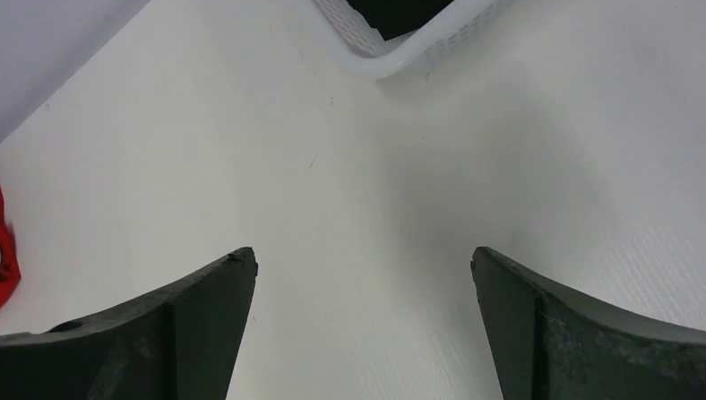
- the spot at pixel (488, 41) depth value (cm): 32
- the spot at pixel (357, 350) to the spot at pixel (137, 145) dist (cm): 37
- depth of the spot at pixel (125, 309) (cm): 9
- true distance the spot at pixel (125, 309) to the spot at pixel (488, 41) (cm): 33
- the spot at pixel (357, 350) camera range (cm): 34
